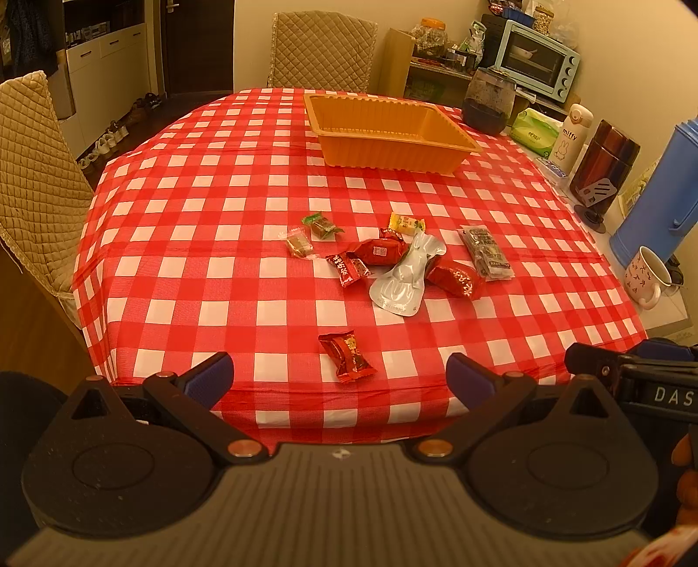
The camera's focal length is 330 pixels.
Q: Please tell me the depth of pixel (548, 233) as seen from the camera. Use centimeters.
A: 45.2
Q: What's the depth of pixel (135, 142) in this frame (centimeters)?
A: 199.1
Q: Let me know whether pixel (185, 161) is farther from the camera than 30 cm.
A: Yes
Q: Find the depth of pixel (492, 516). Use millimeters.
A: 38
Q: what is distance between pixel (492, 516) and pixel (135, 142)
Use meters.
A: 2.743
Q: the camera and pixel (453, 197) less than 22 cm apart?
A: No
